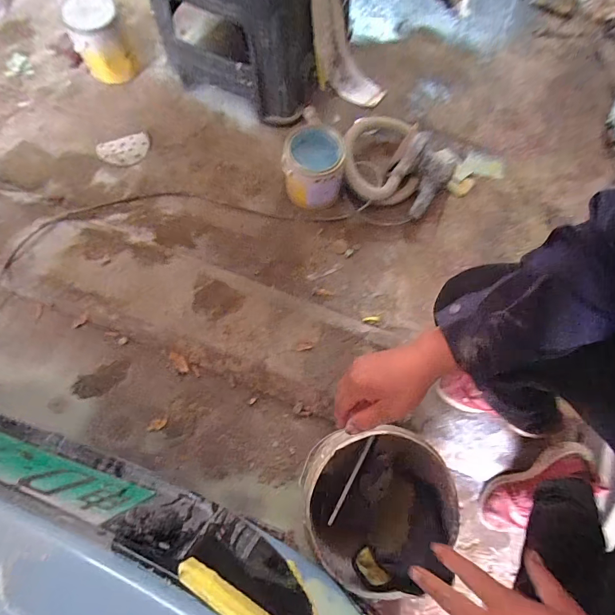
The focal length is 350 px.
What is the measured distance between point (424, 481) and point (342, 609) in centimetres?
39.2

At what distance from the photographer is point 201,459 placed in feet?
2.73

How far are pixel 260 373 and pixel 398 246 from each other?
20.79 inches

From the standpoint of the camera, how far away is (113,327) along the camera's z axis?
3.039 ft

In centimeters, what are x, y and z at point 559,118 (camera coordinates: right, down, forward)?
(83.8, -62.1, 113.6)

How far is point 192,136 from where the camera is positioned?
1159mm

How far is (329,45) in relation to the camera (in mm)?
1109

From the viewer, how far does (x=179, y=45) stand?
105.6cm

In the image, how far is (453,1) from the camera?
4.341ft

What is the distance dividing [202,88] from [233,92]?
3.94 inches

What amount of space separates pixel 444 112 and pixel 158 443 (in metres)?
1.29

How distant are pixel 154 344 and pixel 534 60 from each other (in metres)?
1.52

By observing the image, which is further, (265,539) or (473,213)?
(473,213)

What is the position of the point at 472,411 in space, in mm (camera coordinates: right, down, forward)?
(403, 256, 815)

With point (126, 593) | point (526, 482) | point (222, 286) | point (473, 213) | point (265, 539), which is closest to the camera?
point (126, 593)

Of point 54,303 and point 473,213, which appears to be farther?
point 473,213

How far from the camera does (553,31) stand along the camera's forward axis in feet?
4.03

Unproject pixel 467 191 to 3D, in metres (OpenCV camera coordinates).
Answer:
(0.494, -0.352, 1.062)

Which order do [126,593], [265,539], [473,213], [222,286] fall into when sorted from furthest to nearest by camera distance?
[473,213]
[222,286]
[265,539]
[126,593]

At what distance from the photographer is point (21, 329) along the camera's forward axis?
94.4 cm

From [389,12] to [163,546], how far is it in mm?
1653

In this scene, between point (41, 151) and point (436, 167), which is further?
point (41, 151)

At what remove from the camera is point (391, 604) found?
52.0 cm
